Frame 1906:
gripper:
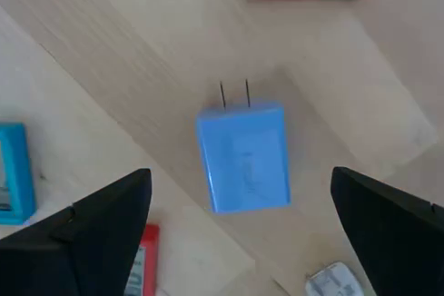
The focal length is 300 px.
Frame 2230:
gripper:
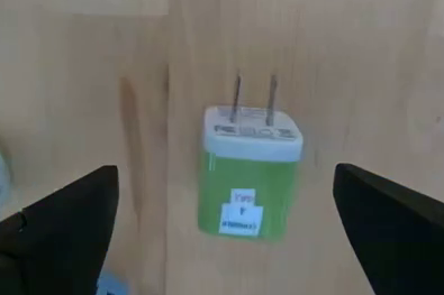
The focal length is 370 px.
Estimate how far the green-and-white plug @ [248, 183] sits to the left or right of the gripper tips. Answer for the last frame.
right: 0.6 centimetres
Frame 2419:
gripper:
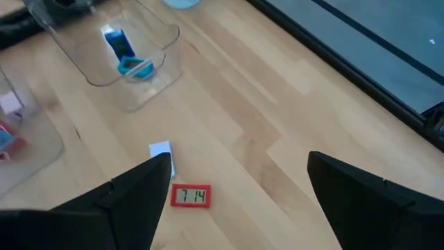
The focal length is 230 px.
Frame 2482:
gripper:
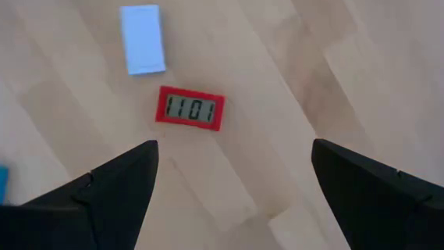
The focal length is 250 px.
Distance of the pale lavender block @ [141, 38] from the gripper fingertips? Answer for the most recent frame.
16.9 centimetres
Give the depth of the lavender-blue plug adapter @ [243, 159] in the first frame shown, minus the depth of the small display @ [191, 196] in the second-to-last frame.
-20.6 centimetres
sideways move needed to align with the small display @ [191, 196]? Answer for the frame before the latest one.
left: 5.9 centimetres
